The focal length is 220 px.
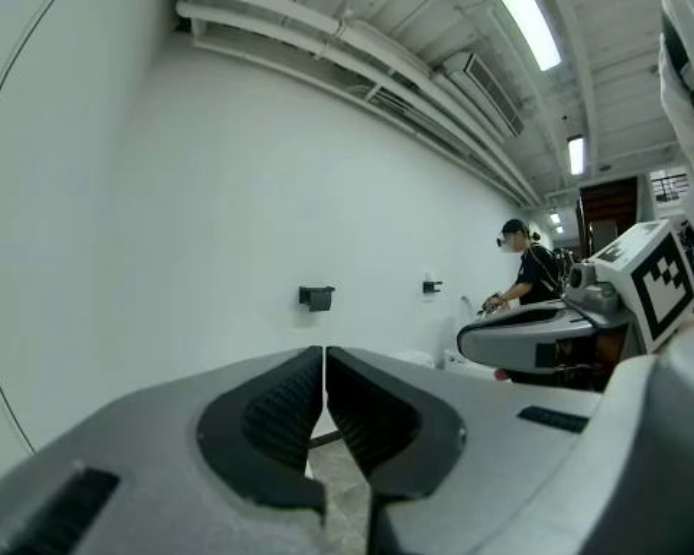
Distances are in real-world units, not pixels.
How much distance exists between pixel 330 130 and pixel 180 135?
3.093 ft

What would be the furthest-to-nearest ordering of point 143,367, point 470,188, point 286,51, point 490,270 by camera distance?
point 490,270, point 470,188, point 286,51, point 143,367

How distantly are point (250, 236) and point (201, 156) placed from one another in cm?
48.7

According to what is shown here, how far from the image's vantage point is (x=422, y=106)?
1352 millimetres

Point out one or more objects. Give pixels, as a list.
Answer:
- distant person (529,272)

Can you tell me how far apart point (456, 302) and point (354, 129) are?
1.898 metres

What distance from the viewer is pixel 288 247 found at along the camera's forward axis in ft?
3.762

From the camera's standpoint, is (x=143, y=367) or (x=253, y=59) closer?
(x=143, y=367)

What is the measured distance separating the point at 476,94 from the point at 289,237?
187.1cm

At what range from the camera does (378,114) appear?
152.3 centimetres

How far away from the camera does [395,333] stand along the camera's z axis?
1662 mm

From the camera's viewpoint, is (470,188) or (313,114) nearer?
(313,114)

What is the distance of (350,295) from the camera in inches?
55.27

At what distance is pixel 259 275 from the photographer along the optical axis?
3.482 ft

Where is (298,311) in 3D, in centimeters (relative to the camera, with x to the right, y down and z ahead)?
(-26.6, 19.3, 120.2)

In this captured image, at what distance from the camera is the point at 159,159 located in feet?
2.344

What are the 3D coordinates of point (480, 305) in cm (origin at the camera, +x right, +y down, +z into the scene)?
(165.8, 38.6, 257.3)

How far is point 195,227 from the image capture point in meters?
0.862
